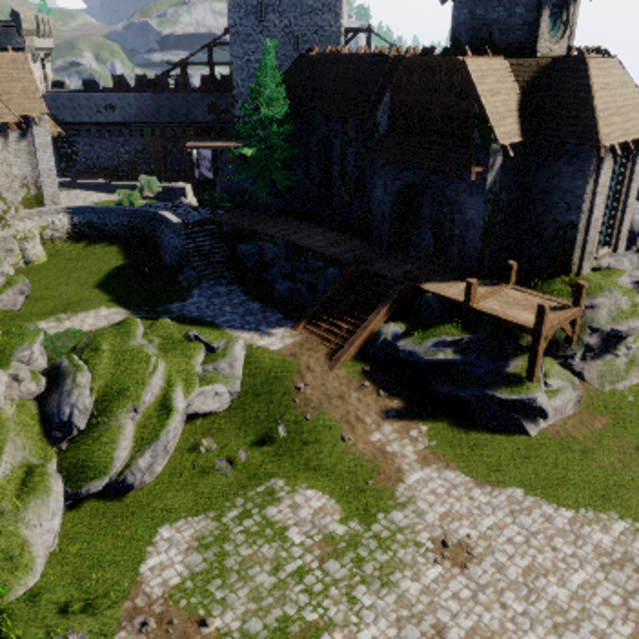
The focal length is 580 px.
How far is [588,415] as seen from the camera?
2327 centimetres

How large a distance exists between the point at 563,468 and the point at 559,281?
860 cm

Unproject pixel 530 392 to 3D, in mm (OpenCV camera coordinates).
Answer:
(7813, 2648, 22040)

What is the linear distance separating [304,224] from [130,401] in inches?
656

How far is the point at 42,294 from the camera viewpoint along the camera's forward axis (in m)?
28.9

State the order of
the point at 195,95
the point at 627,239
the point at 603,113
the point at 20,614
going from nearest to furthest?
1. the point at 20,614
2. the point at 603,113
3. the point at 627,239
4. the point at 195,95

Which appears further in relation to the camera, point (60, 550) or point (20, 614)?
point (60, 550)

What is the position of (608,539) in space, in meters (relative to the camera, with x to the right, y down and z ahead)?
(8.55, 6.47, 17.88)

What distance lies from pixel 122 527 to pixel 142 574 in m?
2.02

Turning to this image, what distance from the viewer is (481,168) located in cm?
2372

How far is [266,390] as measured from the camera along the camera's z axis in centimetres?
2280

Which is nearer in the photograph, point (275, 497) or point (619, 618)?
point (619, 618)

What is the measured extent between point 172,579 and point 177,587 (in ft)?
1.01

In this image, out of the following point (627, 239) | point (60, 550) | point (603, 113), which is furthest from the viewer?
point (627, 239)

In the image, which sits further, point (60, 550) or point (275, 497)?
point (275, 497)

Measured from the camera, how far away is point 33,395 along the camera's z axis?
64.9ft

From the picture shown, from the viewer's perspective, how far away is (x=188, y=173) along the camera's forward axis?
177 ft

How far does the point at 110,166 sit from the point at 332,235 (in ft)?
110

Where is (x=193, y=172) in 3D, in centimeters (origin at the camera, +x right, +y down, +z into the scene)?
(-1157, -1362, 5248)

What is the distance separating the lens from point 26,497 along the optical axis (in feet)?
56.3

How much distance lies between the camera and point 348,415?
2209 centimetres

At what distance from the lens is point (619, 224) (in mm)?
27920

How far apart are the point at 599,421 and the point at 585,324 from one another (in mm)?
3888
